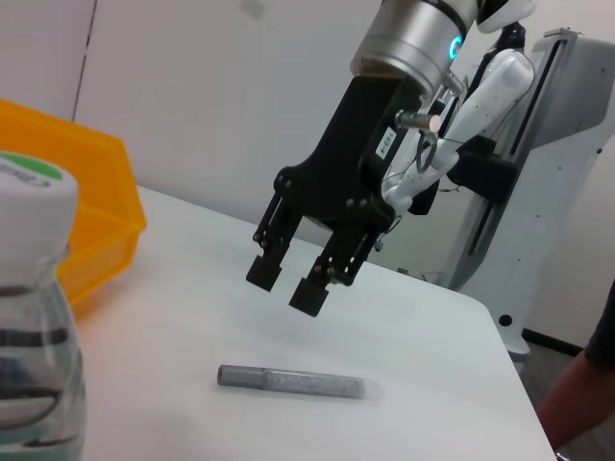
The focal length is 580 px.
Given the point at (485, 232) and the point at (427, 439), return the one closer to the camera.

point at (427, 439)

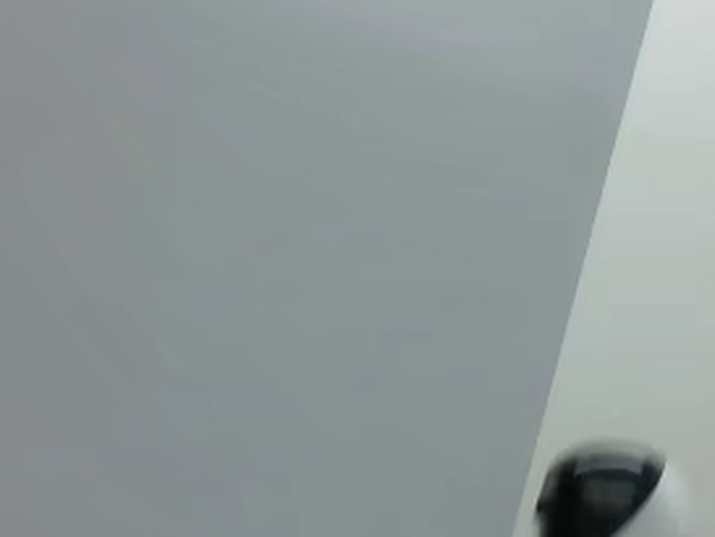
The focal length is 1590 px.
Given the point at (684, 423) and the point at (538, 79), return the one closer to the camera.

point at (538, 79)

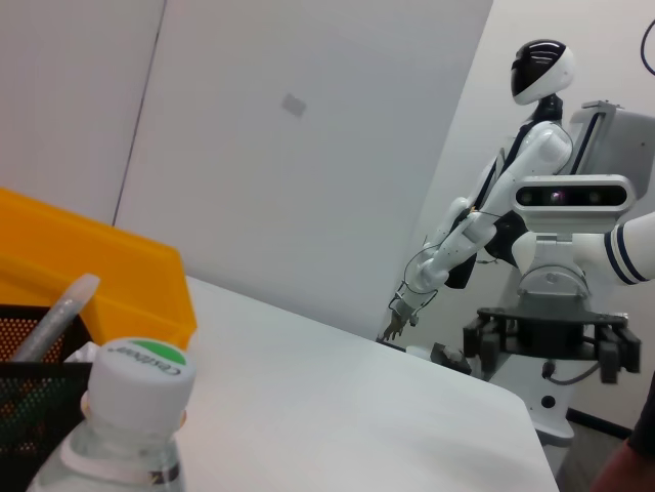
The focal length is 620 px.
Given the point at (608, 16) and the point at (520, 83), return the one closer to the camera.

point at (520, 83)

